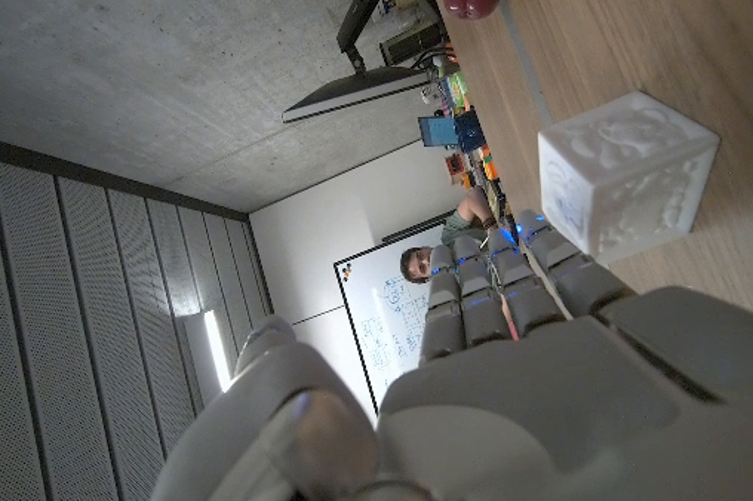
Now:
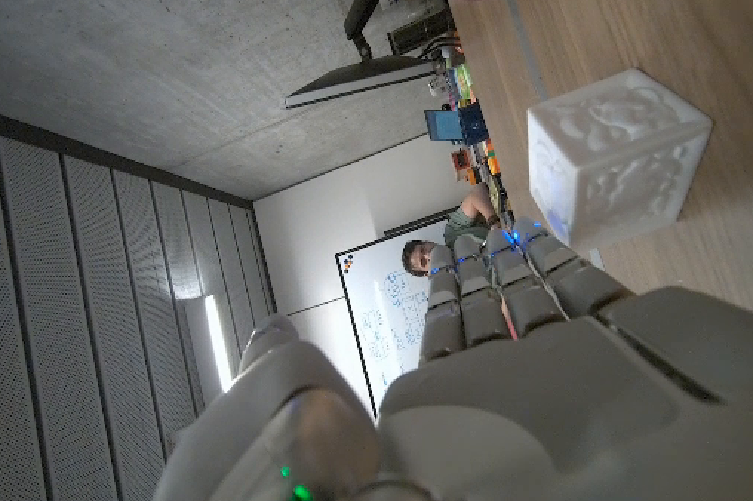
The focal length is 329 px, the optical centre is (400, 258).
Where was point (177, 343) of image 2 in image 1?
[177, 360]
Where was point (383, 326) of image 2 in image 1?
[384, 333]
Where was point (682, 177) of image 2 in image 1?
[693, 190]
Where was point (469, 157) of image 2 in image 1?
[463, 162]
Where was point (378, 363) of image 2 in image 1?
[380, 371]
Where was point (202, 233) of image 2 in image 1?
[199, 247]
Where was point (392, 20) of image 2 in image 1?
[383, 30]
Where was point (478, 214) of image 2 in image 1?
[474, 217]
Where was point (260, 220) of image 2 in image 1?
[256, 232]
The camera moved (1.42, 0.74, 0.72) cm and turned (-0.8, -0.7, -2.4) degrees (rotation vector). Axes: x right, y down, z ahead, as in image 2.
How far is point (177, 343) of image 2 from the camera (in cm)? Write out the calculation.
In image 1: (177, 360)
Lens distortion: small, but non-square pixels can throw off triangulation
Estimated depth: about 162.3 cm
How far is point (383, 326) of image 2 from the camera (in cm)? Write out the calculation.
In image 1: (384, 333)
Lens distortion: small
Corrected for the turn = (384, 333) rotated by (0.8, 0.7, 2.4) degrees = (385, 327)
Shift in x = 385 - 383 = 2 px, too small to triangulate
Estimated depth: about 188.8 cm
